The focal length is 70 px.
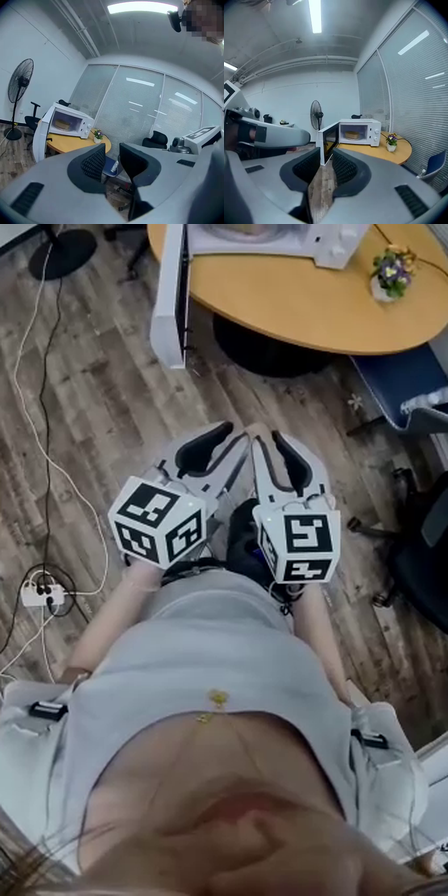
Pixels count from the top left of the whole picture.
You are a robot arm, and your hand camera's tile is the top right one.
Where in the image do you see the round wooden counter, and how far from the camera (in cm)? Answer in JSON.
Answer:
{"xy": [371, 149], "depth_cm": 54.8}

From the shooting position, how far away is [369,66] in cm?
137.5

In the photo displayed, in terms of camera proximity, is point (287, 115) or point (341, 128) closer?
point (341, 128)

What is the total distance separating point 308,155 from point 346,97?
219.0 cm

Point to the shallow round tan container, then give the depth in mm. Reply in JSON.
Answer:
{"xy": [352, 135], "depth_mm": 701}

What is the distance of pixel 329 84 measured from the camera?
2114mm

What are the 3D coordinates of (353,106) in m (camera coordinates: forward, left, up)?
(2.170, -0.586, 0.180)

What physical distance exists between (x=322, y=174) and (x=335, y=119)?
1.514 m

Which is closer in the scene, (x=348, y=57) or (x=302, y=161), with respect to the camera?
(x=302, y=161)

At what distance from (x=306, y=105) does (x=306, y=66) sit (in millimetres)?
1447

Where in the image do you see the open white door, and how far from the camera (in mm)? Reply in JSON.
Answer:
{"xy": [327, 141], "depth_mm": 414}

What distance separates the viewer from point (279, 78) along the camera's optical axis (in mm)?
1844

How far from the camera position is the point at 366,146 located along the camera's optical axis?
23.53 inches

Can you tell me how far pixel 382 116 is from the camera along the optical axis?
45.81 inches

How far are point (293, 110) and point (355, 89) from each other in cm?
222.2

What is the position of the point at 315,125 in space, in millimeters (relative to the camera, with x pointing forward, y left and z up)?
(1786, 585, -380)

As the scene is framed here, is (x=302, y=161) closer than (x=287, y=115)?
Yes

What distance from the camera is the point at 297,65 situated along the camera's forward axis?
1654mm

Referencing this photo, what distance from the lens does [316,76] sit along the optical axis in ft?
6.754

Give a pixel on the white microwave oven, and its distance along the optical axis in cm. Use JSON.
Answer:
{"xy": [375, 132], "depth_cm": 56.5}

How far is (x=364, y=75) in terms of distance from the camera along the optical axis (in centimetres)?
163.6
